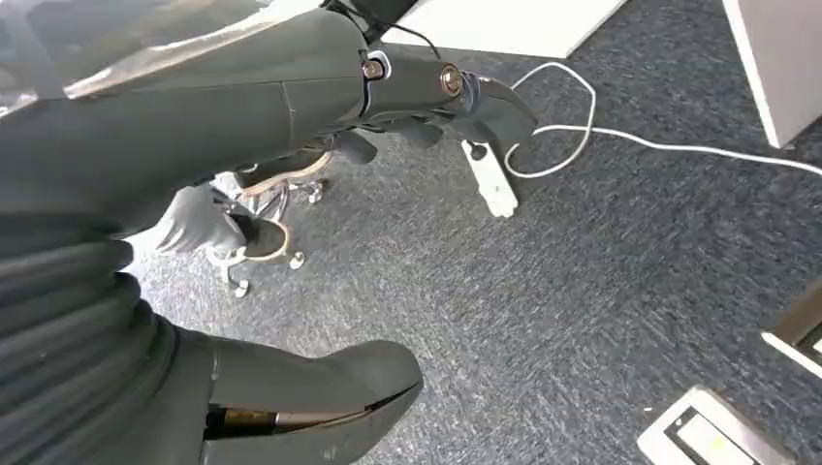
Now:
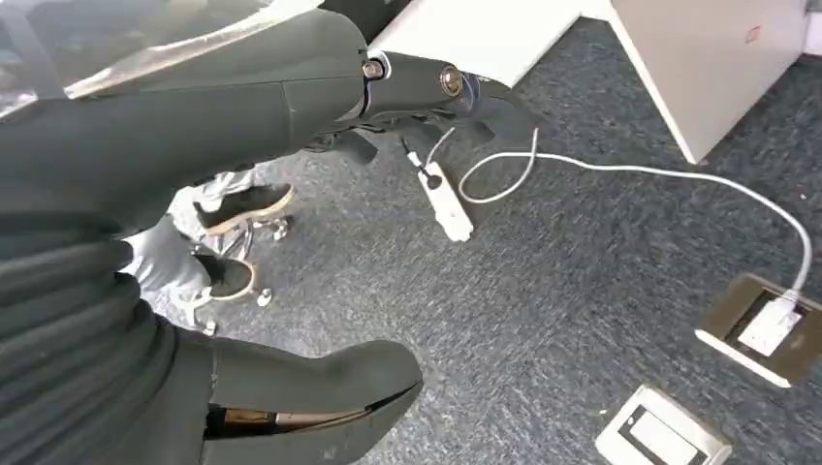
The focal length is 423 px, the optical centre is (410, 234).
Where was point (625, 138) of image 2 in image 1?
[696, 115]
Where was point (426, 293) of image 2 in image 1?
[463, 268]
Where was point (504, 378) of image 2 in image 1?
[541, 363]
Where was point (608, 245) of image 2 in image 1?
[667, 232]
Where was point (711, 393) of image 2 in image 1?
[776, 403]
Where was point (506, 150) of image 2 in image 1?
[558, 123]
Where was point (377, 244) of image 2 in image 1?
[414, 214]
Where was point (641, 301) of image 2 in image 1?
[700, 296]
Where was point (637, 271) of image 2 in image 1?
[698, 263]
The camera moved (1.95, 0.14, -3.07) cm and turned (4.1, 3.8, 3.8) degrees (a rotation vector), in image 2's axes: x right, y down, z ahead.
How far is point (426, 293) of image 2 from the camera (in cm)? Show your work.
Match in image 1: (463, 268)
Lens distortion: small
With the camera's turn undone = (463, 268) rotated by (-4.1, -3.8, -3.8) degrees = (438, 296)
Parallax in x = 438 - 426 = 12 px
Pixels from centre = 438 - 410 = 28 px
Depth = (focal length * move right - pixels from centre * move ahead) / parallax = (423 * 1.95 - 28 * (-3.07)) / 12 = (824.85 - (-85.96)) / 12 = 910.81 / 12 = 75.9 cm
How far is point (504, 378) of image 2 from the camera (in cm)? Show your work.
Match in image 1: (541, 363)
Lens distortion: small
With the camera's turn undone = (541, 363) rotated by (-4.1, -3.8, -3.8) degrees = (523, 386)
Parallax in x = 523 - 504 = 19 px
Pixels from centre = 523 - 410 = 113 px
Depth = (focal length * move right - pixels from centre * move ahead) / parallax = (423 * 1.95 - 113 * (-3.07)) / 19 = (824.85 - (-346.91)) / 19 = 1171.76 / 19 = 61.7 cm
